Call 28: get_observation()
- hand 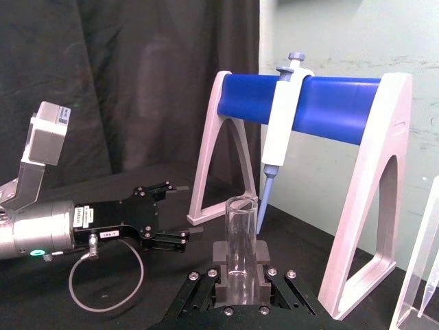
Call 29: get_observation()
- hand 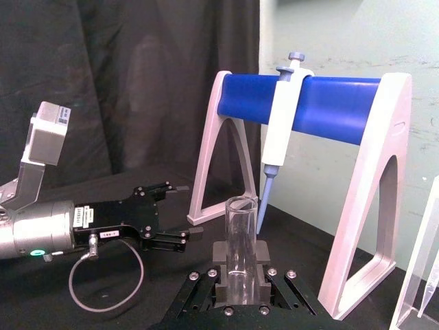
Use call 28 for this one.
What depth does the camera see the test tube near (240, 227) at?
Approximately 14 centimetres
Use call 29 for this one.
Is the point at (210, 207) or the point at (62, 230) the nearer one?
The point at (62, 230)
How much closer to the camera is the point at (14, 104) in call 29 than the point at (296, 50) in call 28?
20 centimetres
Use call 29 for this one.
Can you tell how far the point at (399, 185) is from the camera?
Approximately 31 centimetres
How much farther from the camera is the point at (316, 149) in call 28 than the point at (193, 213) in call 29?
28 centimetres
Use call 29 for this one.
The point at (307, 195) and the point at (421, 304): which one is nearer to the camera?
The point at (421, 304)
